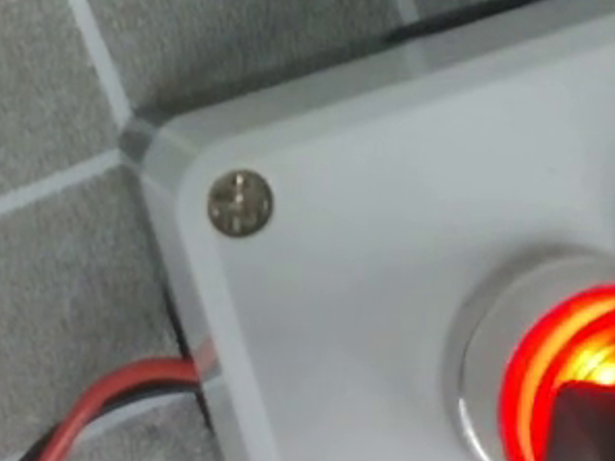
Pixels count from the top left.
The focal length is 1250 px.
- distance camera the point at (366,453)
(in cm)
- 13.8 cm
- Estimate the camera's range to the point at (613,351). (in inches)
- 4.9 in
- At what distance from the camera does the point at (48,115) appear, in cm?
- 18.8 cm
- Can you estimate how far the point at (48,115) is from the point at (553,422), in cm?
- 10.0 cm
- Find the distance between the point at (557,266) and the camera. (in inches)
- 5.3 in
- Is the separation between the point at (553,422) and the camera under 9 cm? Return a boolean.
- False
